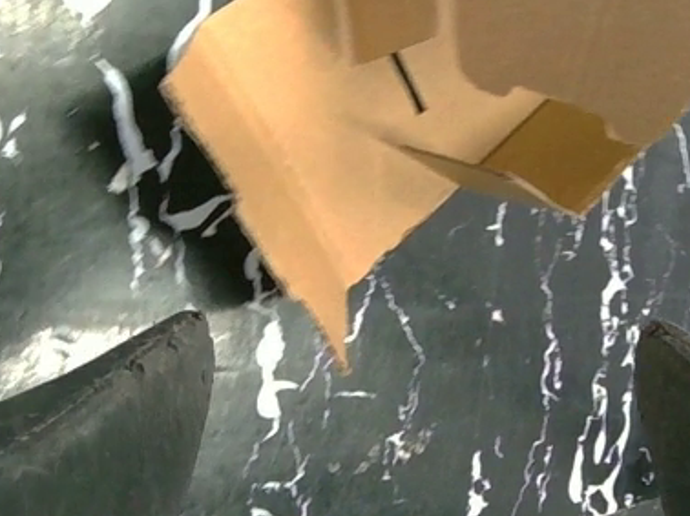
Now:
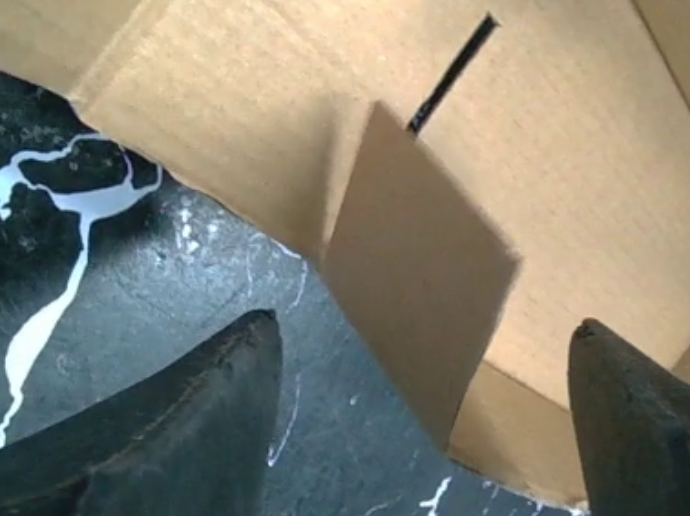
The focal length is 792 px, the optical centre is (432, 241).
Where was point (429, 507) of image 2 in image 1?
[495, 231]
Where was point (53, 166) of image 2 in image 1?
out of view
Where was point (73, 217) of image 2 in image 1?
out of view
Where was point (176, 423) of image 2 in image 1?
on the gripper
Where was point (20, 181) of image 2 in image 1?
out of view
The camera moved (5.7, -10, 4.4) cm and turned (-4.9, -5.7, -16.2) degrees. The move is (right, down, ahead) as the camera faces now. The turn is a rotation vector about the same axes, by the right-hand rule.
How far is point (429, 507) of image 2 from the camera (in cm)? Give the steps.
Same point in image 1: (495, 231)
Lens distortion: small
Without the rotation = (495, 231) rotated by (4.9, 5.7, 16.2) degrees = (584, 193)
Disparity in y = 193 - 507 = -314 px
Pixels from centre = 193 - 241 = -48 px
Depth = (focal length * move down - pixels from centre * move ahead) / disparity = (792 * (-10) - (-48) * 4.4) / (-314) = (-7920 - (-211.2)) / (-314) = -7708.8 / (-314) = 24.6 cm
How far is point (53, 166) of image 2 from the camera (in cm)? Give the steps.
Same point in image 1: out of view, so can't triangulate
Depth: about 15.1 cm
